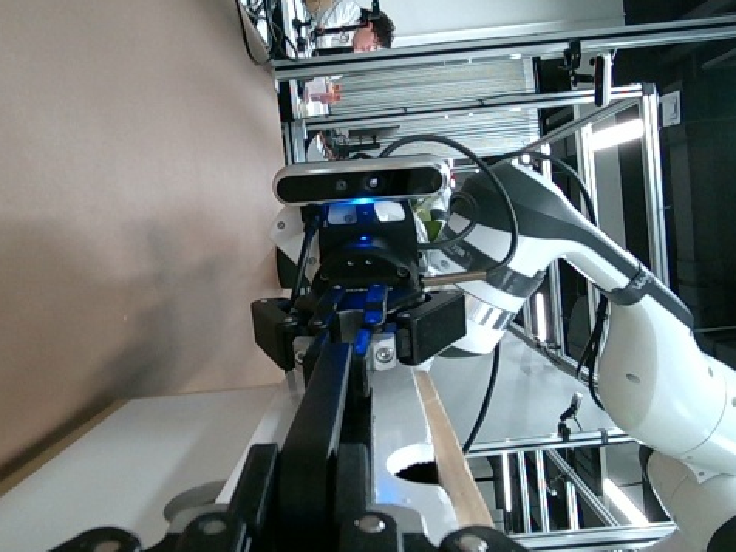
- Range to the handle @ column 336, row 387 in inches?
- 7.2 inches
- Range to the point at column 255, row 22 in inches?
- 46.2 inches
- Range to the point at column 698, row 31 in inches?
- 53.0 inches
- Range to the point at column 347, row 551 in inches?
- 4.2 inches
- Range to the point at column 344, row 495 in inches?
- 5.3 inches
